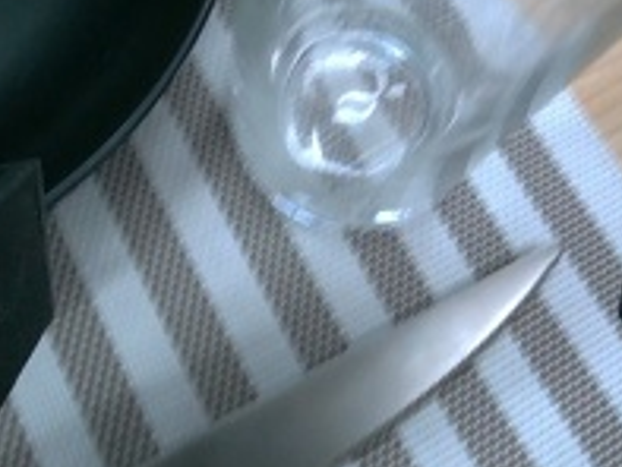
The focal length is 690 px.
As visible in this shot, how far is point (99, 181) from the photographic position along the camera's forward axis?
0.509ft

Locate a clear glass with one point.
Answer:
[364,83]

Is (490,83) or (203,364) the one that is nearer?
(203,364)

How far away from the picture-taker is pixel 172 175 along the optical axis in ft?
0.518

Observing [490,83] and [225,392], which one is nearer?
[225,392]

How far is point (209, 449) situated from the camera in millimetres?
140

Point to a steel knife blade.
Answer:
(348,386)

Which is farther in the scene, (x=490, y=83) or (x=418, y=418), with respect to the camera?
(x=490, y=83)

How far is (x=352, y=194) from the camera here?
16.3cm

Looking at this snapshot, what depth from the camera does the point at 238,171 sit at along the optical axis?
0.160 metres

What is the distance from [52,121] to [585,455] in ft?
0.442

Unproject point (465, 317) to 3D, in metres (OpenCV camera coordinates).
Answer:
(0.034, 0.018, 0.154)

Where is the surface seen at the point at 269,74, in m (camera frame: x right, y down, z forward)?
(-0.010, -0.040, 0.168)

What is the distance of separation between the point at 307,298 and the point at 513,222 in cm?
5.3

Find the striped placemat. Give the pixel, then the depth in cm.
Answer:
(490, 430), 15.4 cm

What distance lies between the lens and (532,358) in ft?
0.522

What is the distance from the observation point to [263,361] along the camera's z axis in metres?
0.150

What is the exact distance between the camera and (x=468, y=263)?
0.534 ft

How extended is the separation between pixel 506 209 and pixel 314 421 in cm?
6.8

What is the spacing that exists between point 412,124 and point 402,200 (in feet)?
0.066
